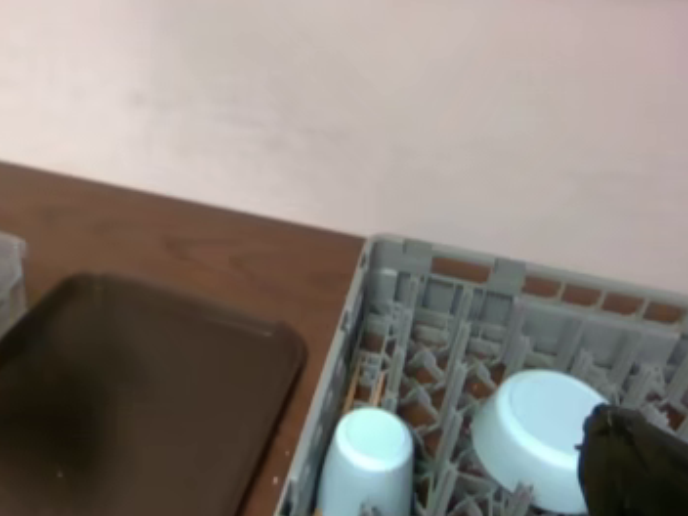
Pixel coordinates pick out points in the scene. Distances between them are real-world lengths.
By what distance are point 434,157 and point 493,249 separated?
5.73 inches

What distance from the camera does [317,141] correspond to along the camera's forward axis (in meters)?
0.801

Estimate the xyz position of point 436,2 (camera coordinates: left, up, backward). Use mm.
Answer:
(-97, 271, -680)

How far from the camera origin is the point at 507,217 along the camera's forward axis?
2.652 ft

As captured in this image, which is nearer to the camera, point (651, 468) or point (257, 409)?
point (651, 468)

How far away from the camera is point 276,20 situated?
2.373 feet

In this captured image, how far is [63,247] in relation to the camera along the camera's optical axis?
0.779m

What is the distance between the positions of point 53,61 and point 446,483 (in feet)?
2.352

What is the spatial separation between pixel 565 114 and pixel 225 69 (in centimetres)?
39.6

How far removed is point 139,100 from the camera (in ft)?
2.690

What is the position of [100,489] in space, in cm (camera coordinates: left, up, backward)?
(20.9, -19.9, -52.8)

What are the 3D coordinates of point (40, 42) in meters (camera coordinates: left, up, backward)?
(0.411, 0.293, -0.800)

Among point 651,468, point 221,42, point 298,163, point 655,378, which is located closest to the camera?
point 651,468

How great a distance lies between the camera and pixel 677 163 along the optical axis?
72.8 cm

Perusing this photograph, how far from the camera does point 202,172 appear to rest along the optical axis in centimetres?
86.5

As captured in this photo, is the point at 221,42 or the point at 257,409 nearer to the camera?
the point at 257,409

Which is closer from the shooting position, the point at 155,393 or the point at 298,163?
the point at 155,393

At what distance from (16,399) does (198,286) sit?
24.2 centimetres

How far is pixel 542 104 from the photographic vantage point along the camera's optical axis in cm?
71.9

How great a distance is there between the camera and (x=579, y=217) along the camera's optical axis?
78.8 centimetres

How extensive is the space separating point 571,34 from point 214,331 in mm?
486

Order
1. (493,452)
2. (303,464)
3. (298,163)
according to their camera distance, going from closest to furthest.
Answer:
1. (303,464)
2. (493,452)
3. (298,163)

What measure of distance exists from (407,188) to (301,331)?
0.233 metres
